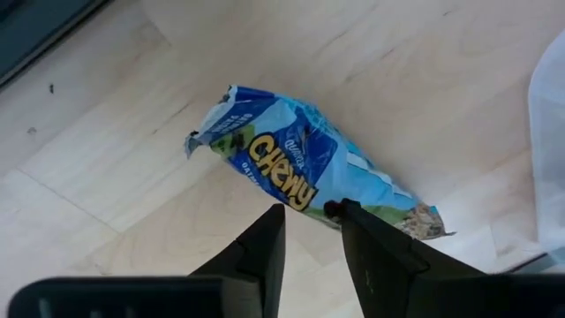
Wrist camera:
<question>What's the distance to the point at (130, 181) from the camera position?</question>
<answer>around 0.121 metres</answer>
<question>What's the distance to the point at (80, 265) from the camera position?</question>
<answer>around 0.144 metres</answer>
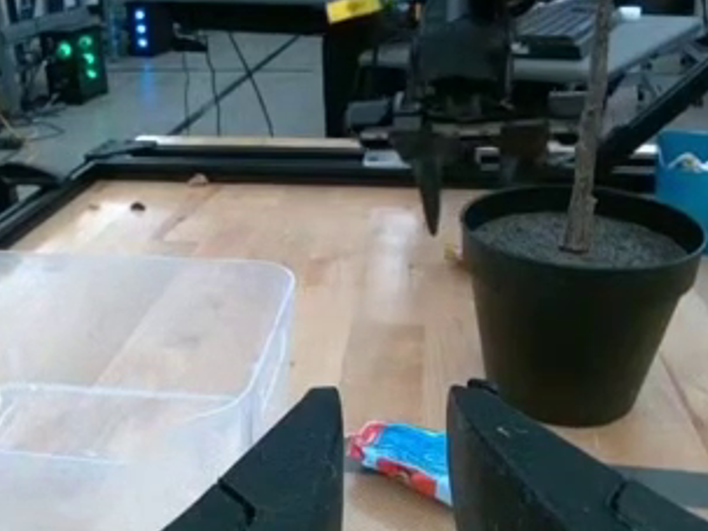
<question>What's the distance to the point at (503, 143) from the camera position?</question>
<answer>around 0.528 metres</answer>
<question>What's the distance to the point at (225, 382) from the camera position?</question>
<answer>around 0.443 metres</answer>
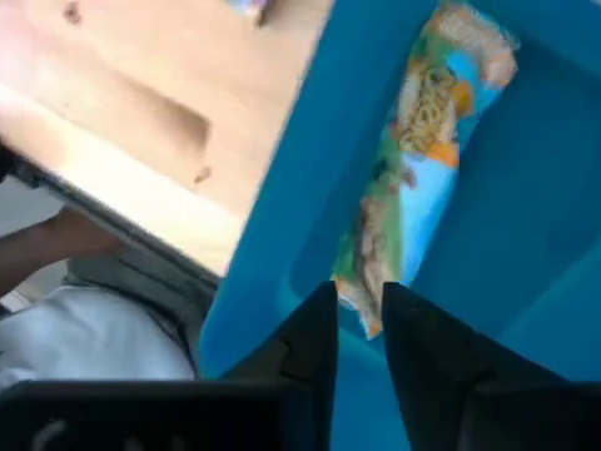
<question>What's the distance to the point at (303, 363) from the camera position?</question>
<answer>around 0.063 metres</answer>
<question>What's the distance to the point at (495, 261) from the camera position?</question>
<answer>around 0.177 metres</answer>
